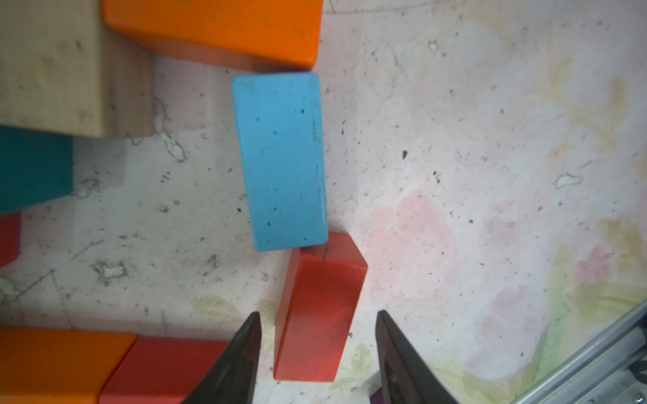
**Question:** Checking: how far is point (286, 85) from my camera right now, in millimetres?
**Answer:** 73 mm.

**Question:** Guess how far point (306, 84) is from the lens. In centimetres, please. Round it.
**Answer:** 7 cm.

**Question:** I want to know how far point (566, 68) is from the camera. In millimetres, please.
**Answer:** I'd say 117 mm.

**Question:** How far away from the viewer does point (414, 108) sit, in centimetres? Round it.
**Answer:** About 11 cm.

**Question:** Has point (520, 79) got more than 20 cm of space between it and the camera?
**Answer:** nope

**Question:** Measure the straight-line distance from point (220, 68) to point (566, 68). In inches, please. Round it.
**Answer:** About 7 in, straight-line.

